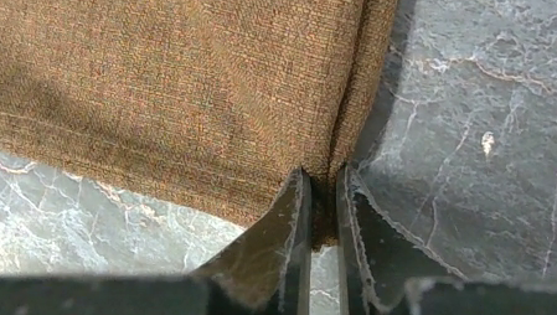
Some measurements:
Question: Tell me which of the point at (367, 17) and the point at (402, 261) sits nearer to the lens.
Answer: point at (402, 261)

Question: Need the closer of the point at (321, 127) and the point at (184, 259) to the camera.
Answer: point at (321, 127)

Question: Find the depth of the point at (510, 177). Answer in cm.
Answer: 13.6

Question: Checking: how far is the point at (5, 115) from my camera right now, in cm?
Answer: 19.6

